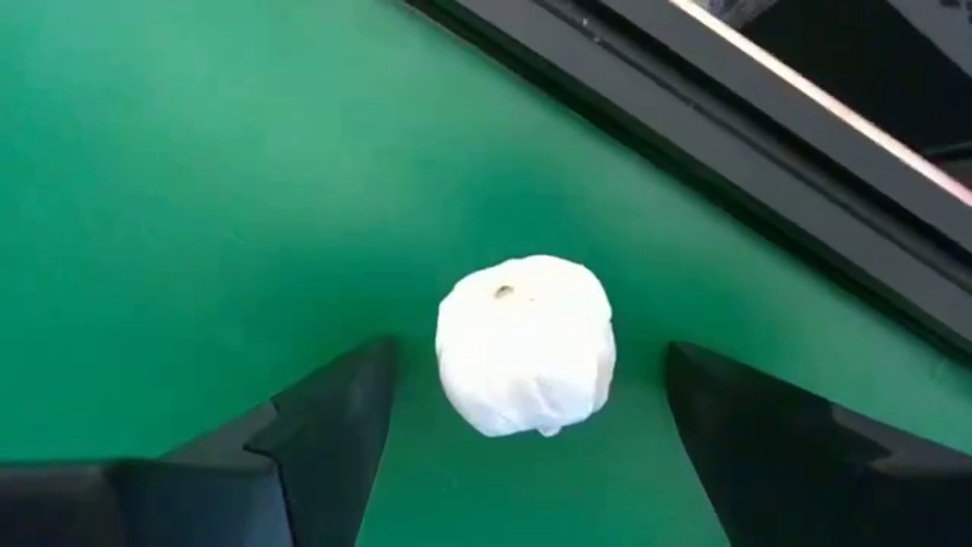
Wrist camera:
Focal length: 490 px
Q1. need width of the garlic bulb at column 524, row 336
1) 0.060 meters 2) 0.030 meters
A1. 2

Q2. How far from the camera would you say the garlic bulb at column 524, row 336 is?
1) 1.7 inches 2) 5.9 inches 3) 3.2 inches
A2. 3

